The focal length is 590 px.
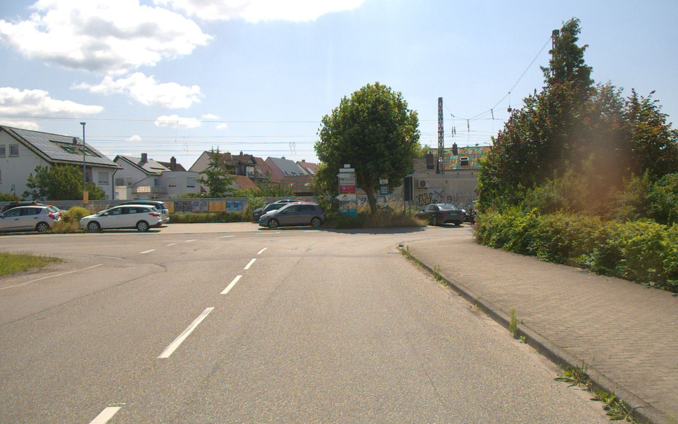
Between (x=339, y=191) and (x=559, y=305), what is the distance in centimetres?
3297

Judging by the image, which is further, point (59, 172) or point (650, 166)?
point (59, 172)

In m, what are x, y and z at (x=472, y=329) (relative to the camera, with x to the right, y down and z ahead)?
(1.66, 1.40, 7.30)

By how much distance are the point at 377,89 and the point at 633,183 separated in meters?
24.5

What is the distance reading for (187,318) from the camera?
332 inches

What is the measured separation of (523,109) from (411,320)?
15.6m

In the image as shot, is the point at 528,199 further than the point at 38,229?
No

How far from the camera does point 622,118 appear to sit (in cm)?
1807

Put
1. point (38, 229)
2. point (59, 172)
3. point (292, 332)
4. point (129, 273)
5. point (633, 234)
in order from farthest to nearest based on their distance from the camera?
point (59, 172) > point (38, 229) > point (129, 273) > point (633, 234) > point (292, 332)

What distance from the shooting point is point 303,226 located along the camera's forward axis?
3575 centimetres

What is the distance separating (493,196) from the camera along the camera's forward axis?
22.9 metres

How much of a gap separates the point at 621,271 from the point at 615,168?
7469 mm

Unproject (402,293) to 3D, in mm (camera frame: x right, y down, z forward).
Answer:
(1114, 1369, 10324)

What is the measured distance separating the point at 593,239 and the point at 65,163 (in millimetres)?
65690

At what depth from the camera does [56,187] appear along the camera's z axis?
5937cm

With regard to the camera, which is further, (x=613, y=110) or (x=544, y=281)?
(x=613, y=110)

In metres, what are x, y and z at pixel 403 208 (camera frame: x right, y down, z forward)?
(4.80, -0.23, 43.42)

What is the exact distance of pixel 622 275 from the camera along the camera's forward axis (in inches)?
420

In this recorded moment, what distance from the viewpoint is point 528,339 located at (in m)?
6.70

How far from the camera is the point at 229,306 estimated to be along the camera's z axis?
363 inches

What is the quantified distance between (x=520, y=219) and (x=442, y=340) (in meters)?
10.6

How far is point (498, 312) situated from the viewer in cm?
801

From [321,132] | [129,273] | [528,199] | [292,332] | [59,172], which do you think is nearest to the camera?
[292,332]
